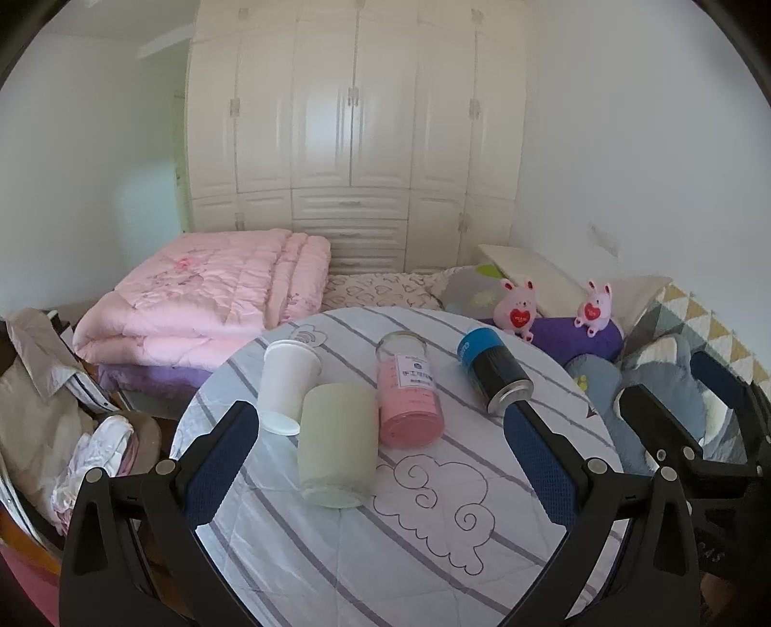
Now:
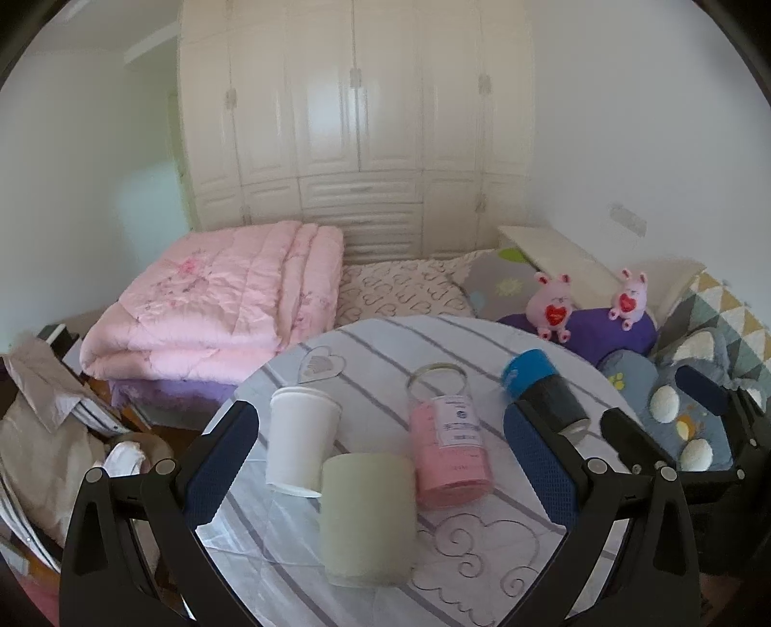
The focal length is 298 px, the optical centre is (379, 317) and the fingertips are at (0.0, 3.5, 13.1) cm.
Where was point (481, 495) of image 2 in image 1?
[435, 439]
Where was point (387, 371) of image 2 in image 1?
[363, 346]
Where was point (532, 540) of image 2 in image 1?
[482, 482]
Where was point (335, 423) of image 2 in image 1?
[316, 373]
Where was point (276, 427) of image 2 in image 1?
[266, 374]
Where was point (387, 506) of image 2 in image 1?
[353, 426]
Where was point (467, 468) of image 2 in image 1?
[420, 402]
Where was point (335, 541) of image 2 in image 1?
[308, 453]
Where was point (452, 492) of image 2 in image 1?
[409, 432]
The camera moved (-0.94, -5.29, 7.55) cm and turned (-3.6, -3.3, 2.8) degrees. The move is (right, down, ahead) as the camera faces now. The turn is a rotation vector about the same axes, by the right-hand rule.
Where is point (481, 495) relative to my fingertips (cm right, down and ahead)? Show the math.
Match in image 1: (435, 439)
Lens distortion: too large to triangulate
Estimated depth ≈ 21.0 cm
Right of the camera ≈ 8.7 cm
Down from the camera ≈ 15.2 cm
From the fingertips = (right, down, depth) - fingertips = (8.7, 15.2, 21.0) - (0.0, 3.5, 13.1) = (8.7, 11.7, 7.9) cm
Between the fingers? no
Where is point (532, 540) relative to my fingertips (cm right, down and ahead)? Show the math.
Match in image 1: (482, 482)
Lens distortion: too large to triangulate
Estimated depth ≈ 18.1 cm
Right of the camera ≈ 13.6 cm
Down from the camera ≈ 19.8 cm
From the fingertips = (right, down, depth) - fingertips = (13.6, 19.8, 18.1) - (0.0, 3.5, 13.1) = (13.6, 16.3, 5.0) cm
Between the fingers? no
